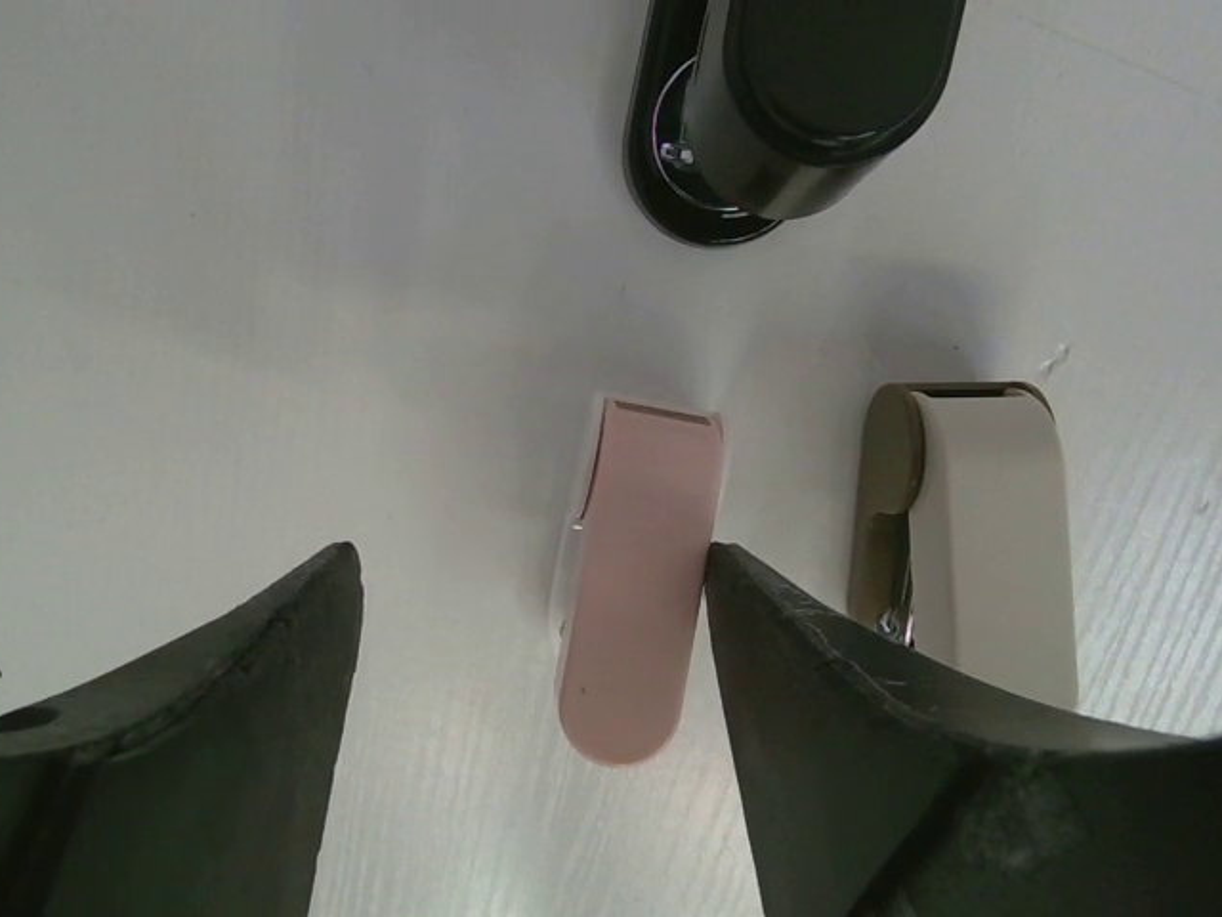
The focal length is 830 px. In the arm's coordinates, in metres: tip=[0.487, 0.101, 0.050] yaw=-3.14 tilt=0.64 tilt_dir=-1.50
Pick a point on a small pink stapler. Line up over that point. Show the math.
Small pink stapler: at (629, 581)
Where the gripper would land: (541, 505)
Gap right in the picture ≈ 0.017 m
Gap up in the picture ≈ -0.003 m
Picture right, in the arm's axes = (cos(yaw), sin(yaw)) = (cos(-3.14), sin(-3.14)) = (-1.000, -0.002)
Picture up, in the arm's axes = (-sin(yaw), cos(yaw)) = (0.002, -1.000)
Move = gap right · picture right + gap up · picture up = 0.017 · (-1.000, -0.002) + (-0.003) · (0.002, -1.000) = (-0.017, 0.003) m
New position = tip + move = (0.487, 0.101) + (-0.017, 0.003) = (0.470, 0.104) m
Length of the move = √((-0.017)² + 0.003²) = 0.017 m
Lined up to begin with (within 0.02 m)? 0.017 < 0.02, so yes
